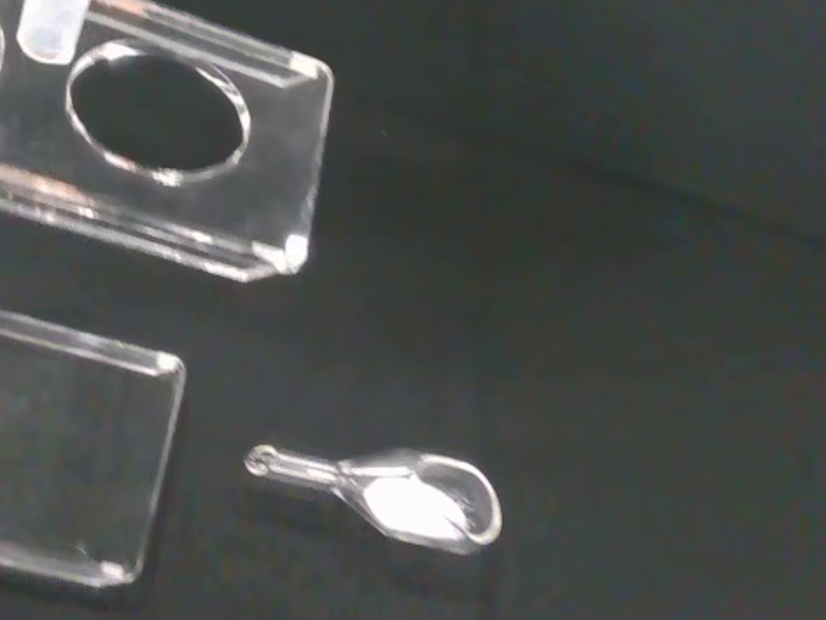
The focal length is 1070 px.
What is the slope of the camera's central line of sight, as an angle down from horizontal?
48 degrees
